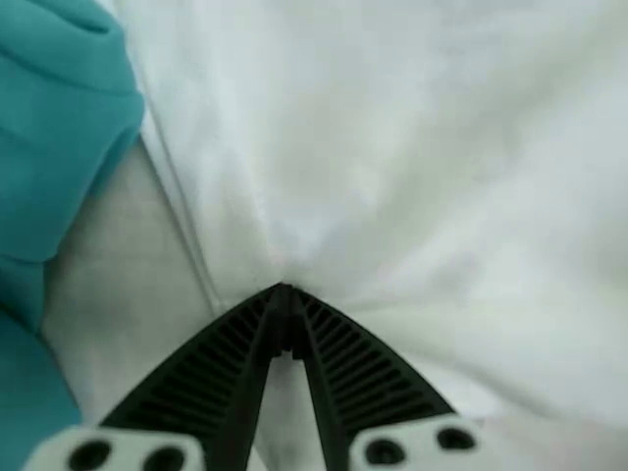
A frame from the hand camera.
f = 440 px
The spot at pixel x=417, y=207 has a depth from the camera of 12 centimeters.
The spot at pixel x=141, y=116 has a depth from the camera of 8 centimeters.
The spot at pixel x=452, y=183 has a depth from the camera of 11 centimeters.
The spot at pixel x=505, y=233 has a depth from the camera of 12 centimeters.
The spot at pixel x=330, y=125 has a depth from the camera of 11 centimeters.
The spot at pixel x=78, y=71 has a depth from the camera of 7 centimeters.
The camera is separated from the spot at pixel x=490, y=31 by 10 centimeters.
